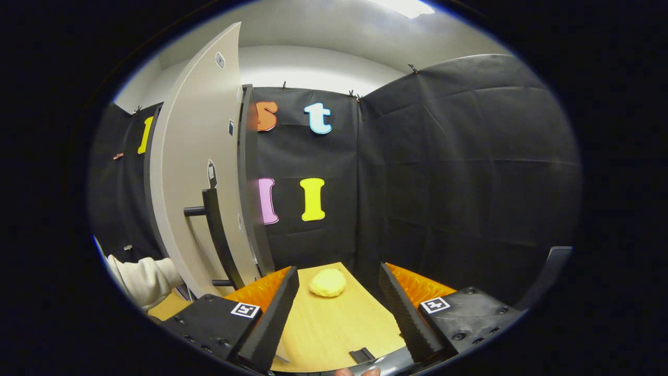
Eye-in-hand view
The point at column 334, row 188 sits 1118 mm from the camera.
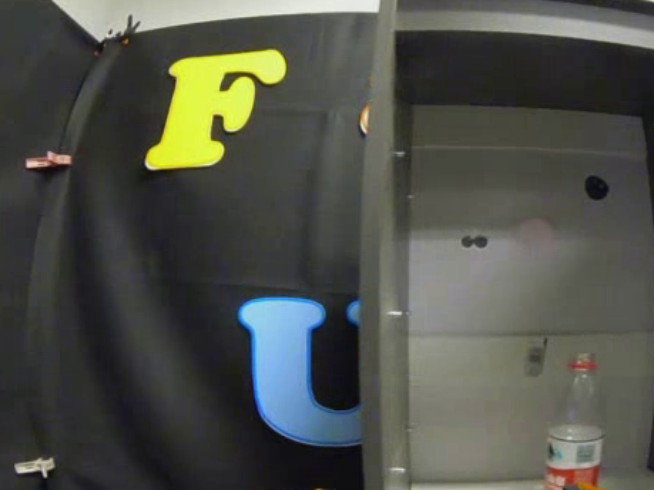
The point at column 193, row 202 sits 875 mm from the camera.
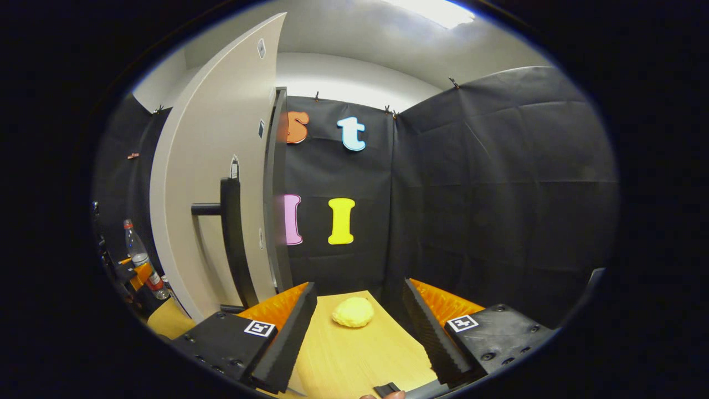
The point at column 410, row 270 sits 918 mm from the camera.
